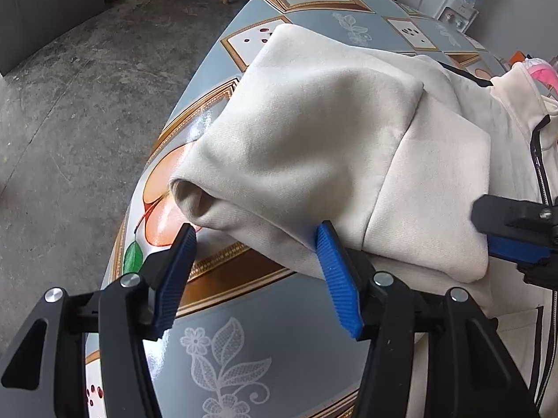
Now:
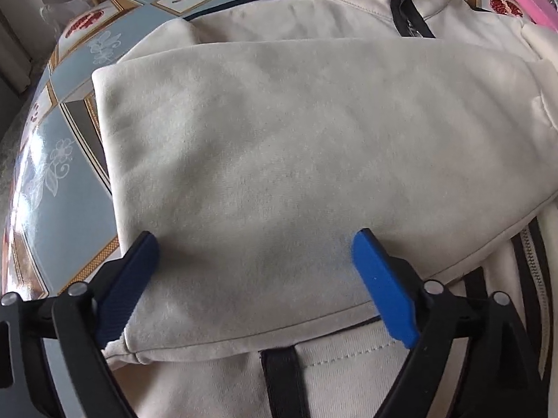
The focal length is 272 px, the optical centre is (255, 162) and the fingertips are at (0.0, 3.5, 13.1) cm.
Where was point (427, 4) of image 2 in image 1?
[545, 140]
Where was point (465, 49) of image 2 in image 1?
[555, 182]
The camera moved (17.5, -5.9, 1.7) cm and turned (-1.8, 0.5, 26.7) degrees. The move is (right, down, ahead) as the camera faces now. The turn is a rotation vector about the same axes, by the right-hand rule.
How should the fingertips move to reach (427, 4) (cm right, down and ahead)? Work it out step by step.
In image 1: (545, 140)
Lens distortion: too large to triangulate
Estimated depth: about 19.0 cm
Right of the camera: about 16.5 cm
Down from the camera: about -15.2 cm
Offset = (right, down, depth) - fingertips = (16.5, -15.2, 19.0) - (0.0, 3.5, 13.1) = (16.5, -18.7, 5.9) cm
Would closing now pinch that exact spot? no
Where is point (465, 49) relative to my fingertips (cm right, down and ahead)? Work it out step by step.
In image 1: (555, 182)
Lens distortion: too large to triangulate
Estimated depth: about 16.4 cm
Right of the camera: about 17.7 cm
Down from the camera: about -9.6 cm
Offset = (right, down, depth) - fingertips = (17.7, -9.6, 16.4) - (0.0, 3.5, 13.1) = (17.7, -13.1, 3.3) cm
Would closing now pinch that exact spot? no
